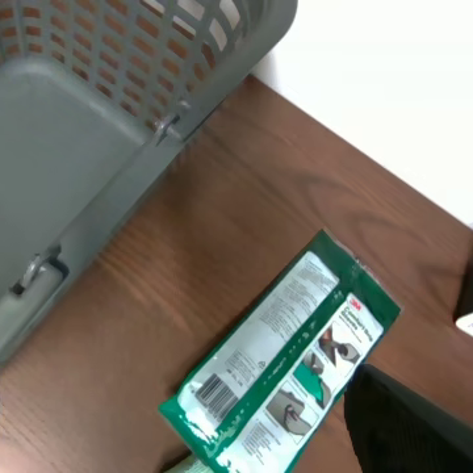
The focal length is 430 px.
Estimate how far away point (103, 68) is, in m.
0.485
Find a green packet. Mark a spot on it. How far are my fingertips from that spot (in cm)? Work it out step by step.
Where the fingertips would meet: at (172, 388), depth ≈ 9.5 cm
Green packet: at (250, 405), depth ≈ 42.5 cm
Ahead = object depth - fingertip depth = 42.5 - 9.5 = 33.0 cm
Right of the fingertips ≈ 7.5 cm
Down from the fingertips ≈ 13.5 cm
Straight-line distance = √(ahead² + right² + down²) = √(33.0² + 7.5² + 13.5²) = 36.4 cm
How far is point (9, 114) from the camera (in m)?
0.500
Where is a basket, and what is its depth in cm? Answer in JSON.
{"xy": [29, 104], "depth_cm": 50.9}
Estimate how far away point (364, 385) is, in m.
0.088
